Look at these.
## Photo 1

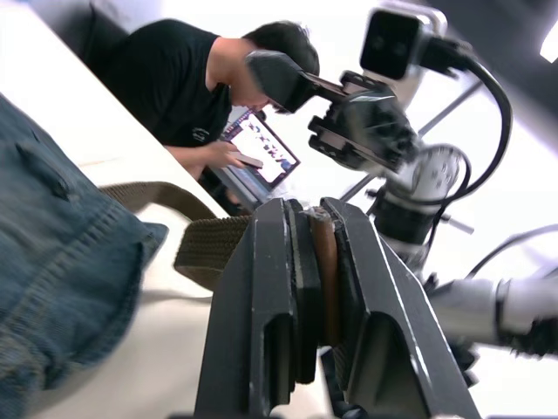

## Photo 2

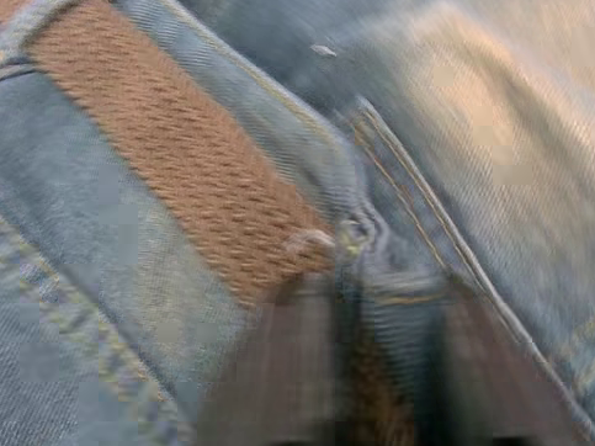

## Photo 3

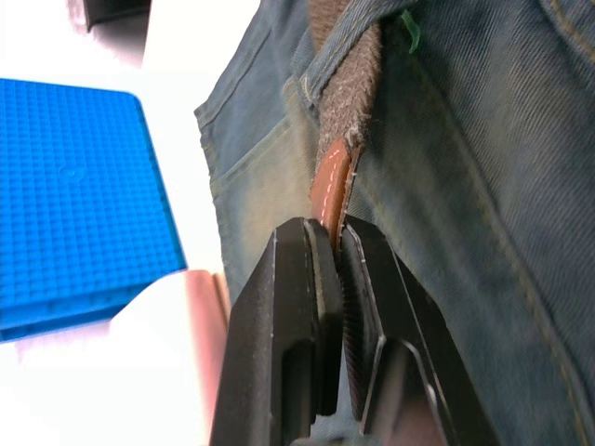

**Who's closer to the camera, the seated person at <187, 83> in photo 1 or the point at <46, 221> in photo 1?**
point at <46, 221> in photo 1

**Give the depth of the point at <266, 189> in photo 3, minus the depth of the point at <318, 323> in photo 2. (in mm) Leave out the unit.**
180

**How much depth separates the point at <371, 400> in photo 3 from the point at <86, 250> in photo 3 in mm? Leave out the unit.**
322

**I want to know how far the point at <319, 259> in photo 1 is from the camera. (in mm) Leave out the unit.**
68

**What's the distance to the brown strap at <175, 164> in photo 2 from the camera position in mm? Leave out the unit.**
110

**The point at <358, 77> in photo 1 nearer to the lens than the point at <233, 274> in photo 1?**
no

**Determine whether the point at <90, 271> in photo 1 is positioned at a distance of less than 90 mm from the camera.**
no

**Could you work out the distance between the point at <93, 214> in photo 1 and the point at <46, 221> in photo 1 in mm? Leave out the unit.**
32

